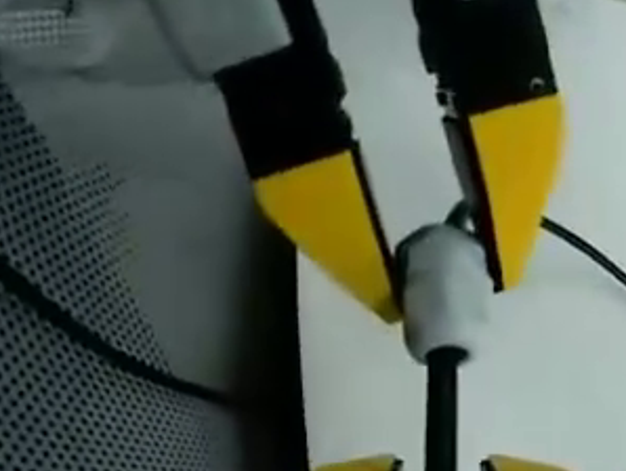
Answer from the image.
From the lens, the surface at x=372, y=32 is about 34.7 centimetres away.
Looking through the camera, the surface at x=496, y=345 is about 21.2 centimetres away.
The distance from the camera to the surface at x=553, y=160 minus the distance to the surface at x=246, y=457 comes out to -10.9 centimetres.
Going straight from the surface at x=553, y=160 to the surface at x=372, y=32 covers 30.6 centimetres.
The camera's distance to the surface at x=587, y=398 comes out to 19.5 centimetres.
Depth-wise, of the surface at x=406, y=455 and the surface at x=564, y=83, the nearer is the surface at x=406, y=455.
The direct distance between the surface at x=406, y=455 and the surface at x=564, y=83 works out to 33.8 centimetres.
